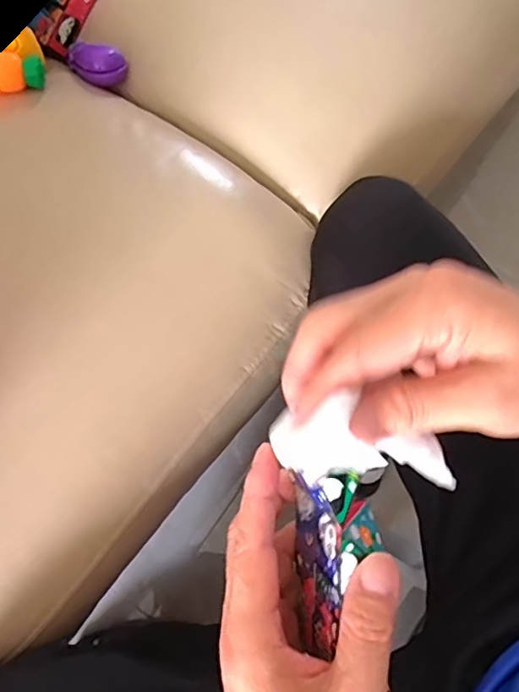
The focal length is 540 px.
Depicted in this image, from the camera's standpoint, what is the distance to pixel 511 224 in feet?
3.097

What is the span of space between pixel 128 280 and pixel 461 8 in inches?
17.33

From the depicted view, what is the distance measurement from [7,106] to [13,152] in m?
0.046

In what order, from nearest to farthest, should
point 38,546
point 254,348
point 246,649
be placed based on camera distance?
point 246,649 → point 38,546 → point 254,348

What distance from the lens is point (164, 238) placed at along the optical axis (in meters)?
0.475

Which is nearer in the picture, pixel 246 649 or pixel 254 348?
pixel 246 649

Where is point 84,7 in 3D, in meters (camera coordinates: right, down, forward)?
(-0.179, -0.346, 0.555)

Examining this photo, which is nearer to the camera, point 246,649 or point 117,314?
point 246,649

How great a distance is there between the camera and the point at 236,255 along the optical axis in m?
0.466

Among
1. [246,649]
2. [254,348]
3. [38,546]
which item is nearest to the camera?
[246,649]

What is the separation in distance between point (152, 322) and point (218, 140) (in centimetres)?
19.1

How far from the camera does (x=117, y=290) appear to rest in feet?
1.538

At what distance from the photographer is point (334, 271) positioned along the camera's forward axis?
1.531 ft

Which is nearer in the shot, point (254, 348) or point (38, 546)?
point (38, 546)

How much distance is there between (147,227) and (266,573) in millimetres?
329

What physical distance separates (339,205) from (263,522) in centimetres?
28.8

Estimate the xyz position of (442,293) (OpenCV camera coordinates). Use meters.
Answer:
(0.073, -0.021, 0.215)

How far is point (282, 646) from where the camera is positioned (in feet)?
0.767

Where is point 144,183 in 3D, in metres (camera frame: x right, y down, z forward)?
(-0.103, -0.145, 0.485)

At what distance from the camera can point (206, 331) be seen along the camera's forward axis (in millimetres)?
455

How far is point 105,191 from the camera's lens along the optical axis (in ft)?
1.595

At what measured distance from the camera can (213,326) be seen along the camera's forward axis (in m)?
0.456

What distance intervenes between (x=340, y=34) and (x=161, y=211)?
0.267m
